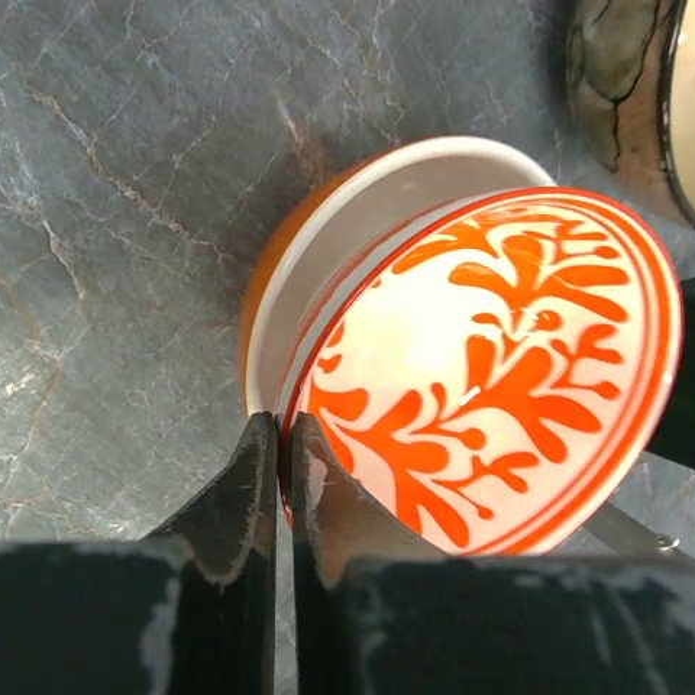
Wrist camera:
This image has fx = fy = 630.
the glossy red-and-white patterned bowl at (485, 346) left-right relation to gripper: right
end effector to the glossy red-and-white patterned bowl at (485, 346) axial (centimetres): 4
